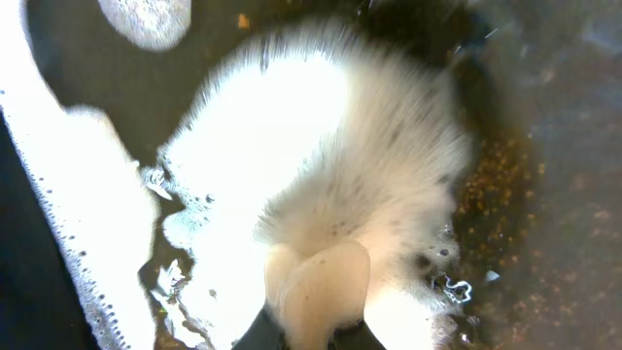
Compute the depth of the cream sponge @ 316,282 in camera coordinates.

It's roughly 0.078 m from the lens.

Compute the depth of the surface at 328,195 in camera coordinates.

It's roughly 0.087 m from the lens.

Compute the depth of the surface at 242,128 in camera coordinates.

It's roughly 0.088 m from the lens.

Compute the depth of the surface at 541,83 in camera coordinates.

It's roughly 0.073 m from the lens.

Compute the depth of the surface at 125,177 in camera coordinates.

It's roughly 0.095 m from the lens.

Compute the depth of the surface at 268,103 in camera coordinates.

It's roughly 0.085 m from the lens.

